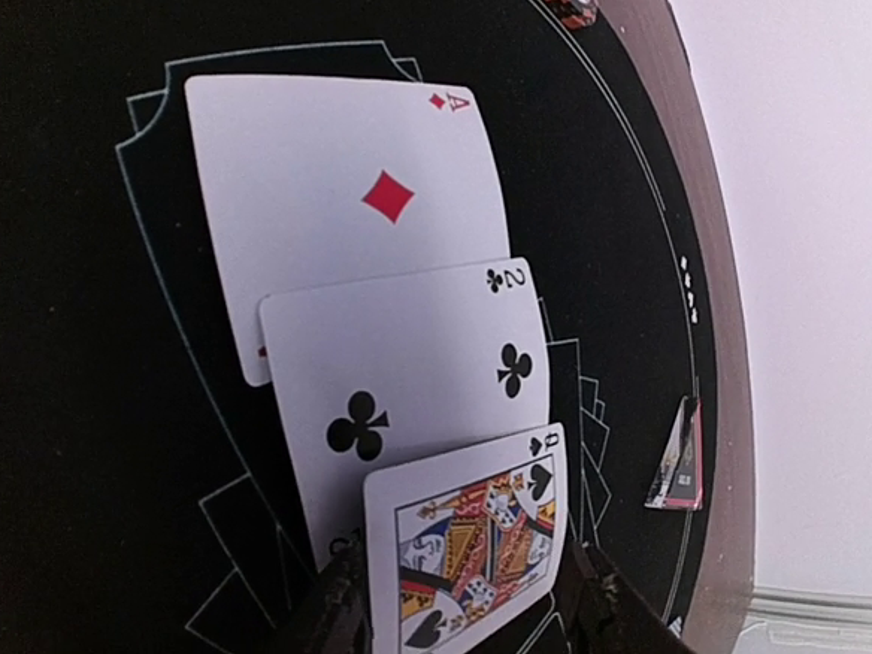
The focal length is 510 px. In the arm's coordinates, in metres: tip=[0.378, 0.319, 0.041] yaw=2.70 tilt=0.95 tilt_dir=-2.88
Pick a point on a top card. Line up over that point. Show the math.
Top card: pixel (338, 181)
Where the gripper would land: (407, 550)
Gap right in the image ≈ -0.017 m
Gap up in the image ≈ 0.082 m
Image right, in the arm's axes = (cos(yaw), sin(yaw)) = (cos(2.70), sin(2.70)) = (-0.904, 0.427)
Image up, in the arm's axes = (-sin(yaw), cos(yaw)) = (-0.427, -0.904)
Move = gap right × image right + gap up × image up = -0.017 × (-0.904, 0.427) + 0.082 × (-0.427, -0.904) = (-0.020, -0.081) m
Target = tip + move = (0.378, 0.319) + (-0.020, -0.081) = (0.358, 0.238) m
Distance to move = √((-0.020)² + (-0.081)²) = 0.083 m
Lined up already (within 0.02 m)? 0.083 ≥ 0.02, so no
